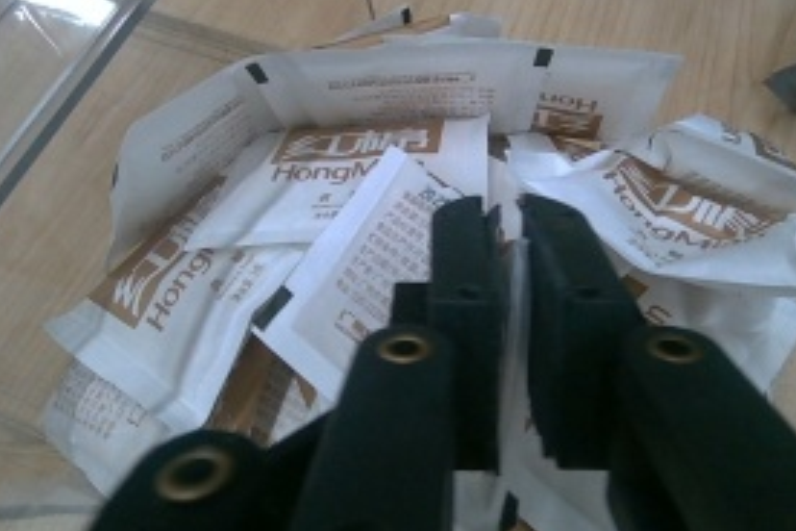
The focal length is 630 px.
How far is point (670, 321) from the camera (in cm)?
11.5
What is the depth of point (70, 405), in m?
0.15
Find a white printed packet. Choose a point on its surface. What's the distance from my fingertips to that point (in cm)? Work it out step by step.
Where the fingertips would meet: pixel (492, 255), depth: about 11.4 cm
White printed packet: pixel (367, 255), depth: about 12.6 cm
Forward = object depth - fingertip depth = 12.6 - 11.4 = 1.2 cm
Right of the fingertips: about -2.4 cm
Down from the fingertips: about 0.1 cm
Total distance = sqrt(forward^2 + right^2 + down^2) = sqrt(1.2^2 + (-2.4)^2 + 0.1^2) = 2.7 cm
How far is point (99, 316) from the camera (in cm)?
14.5
